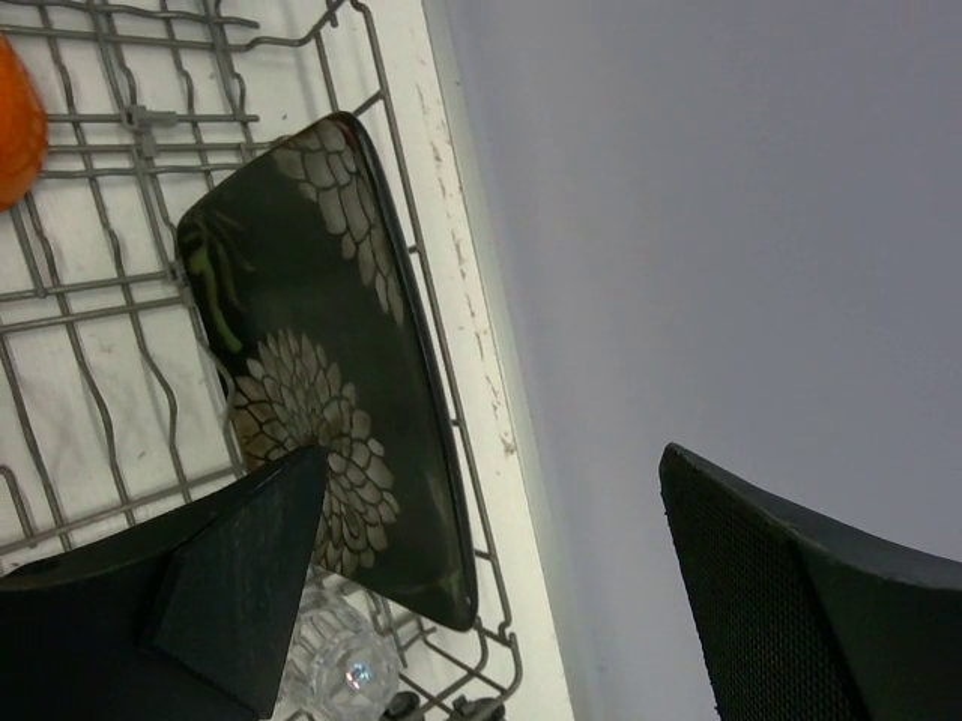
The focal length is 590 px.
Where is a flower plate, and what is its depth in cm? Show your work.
Location: (323, 346)
Opposite edges: (261, 155), (402, 605)
Apparent size = √((402 − 261)² + (605 − 155)²) = 472 px
Physical size ≈ 19.4 cm
Distance from the camera = focal length × physical size / apparent size = 590 × 19.4 / 472 = 24.2 cm
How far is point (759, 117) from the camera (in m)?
0.315
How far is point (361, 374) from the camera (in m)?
0.248
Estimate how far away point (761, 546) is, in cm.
9.3
